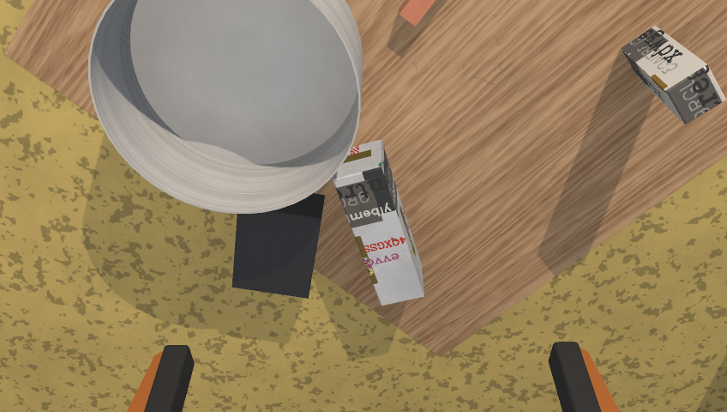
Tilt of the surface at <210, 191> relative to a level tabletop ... 90 deg
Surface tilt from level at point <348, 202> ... 0 deg
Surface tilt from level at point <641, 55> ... 90 deg
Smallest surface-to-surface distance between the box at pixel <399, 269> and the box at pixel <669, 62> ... 5.5 in
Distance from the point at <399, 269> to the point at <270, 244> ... 3.2 in
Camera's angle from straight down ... 33 deg
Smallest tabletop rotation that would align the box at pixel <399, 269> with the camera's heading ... 19 deg
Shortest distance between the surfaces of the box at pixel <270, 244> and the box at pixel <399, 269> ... 0.7 in
